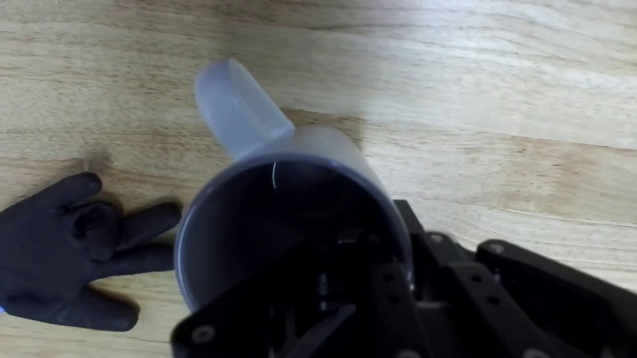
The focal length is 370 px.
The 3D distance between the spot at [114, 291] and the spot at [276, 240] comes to 16.4 cm.
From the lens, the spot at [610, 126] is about 23.9 cm away.
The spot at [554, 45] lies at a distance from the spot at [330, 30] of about 13.9 cm.
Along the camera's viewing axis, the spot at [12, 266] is 26.4 cm out.
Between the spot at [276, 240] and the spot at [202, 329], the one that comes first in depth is the spot at [202, 329].
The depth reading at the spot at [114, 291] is 28.7 cm.
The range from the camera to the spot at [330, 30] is 22.8 cm.
